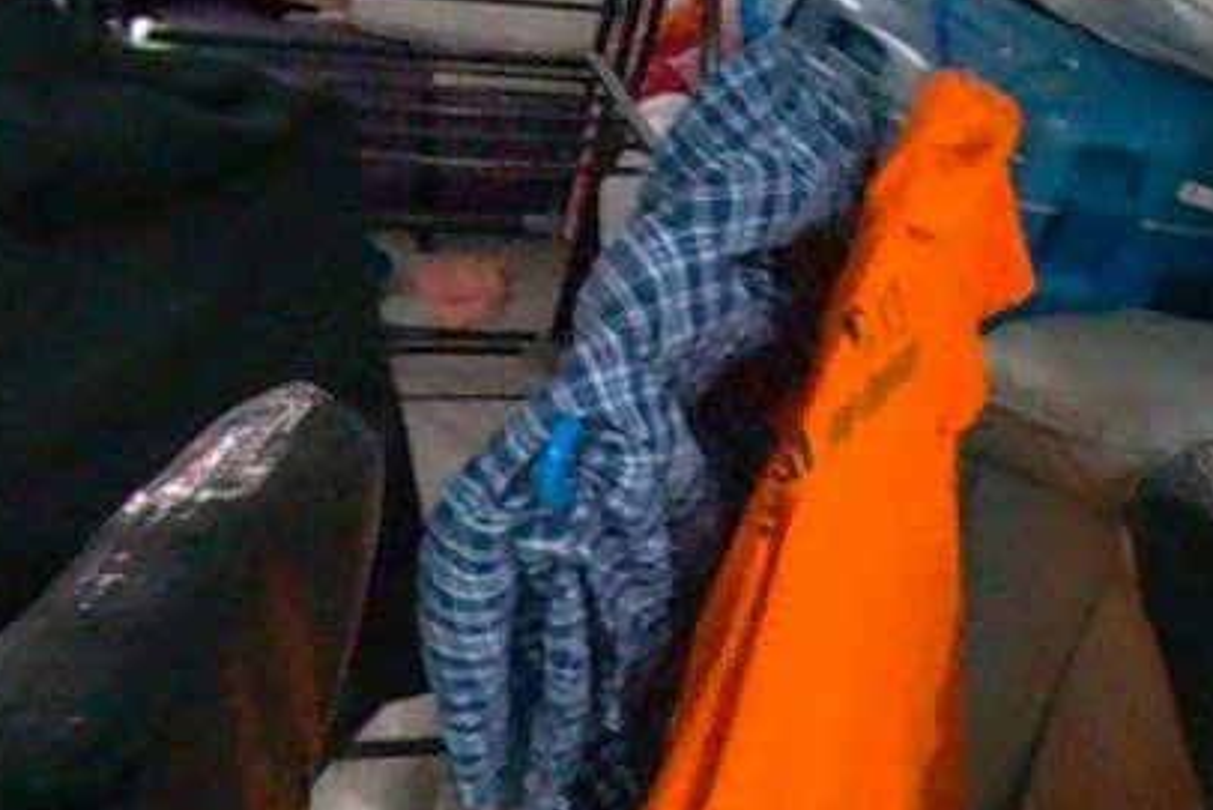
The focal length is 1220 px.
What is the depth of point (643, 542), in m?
0.436
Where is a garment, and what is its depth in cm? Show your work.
Position in the image: (560, 611)
Edges: (483, 807), (756, 42)
Span in the image = sqrt((756 - 483)^2 + (807 - 42)^2) = 812 px
Physical span ≈ 31.1 cm
Depth = focal length * physical span / span in the image = 1220 * 31.1 / 812 = 46.7 cm
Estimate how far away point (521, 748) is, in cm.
48.0
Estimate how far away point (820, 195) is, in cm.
44.4
